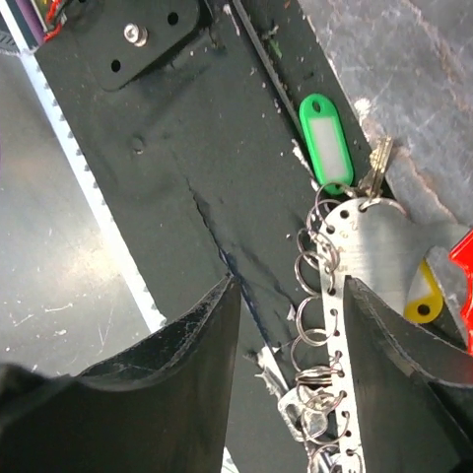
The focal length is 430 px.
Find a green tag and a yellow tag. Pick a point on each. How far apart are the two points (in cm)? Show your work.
Green tag: pixel (326, 148), depth ≈ 19.7 cm
Yellow tag: pixel (421, 301), depth ≈ 19.7 cm
Difference in the image plane ≈ 8.3 cm
Depth difference = 19.7 − 19.7 = 0.0 cm
Distance = √(difference in the image plane² + depth difference²) = √(8.3² + 0.0²) = 8.3 cm
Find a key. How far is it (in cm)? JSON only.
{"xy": [378, 163], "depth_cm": 18.8}
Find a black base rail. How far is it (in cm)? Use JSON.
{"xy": [176, 148], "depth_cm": 21.7}
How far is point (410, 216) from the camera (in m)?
0.19
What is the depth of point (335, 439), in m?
0.21
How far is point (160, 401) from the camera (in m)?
0.06
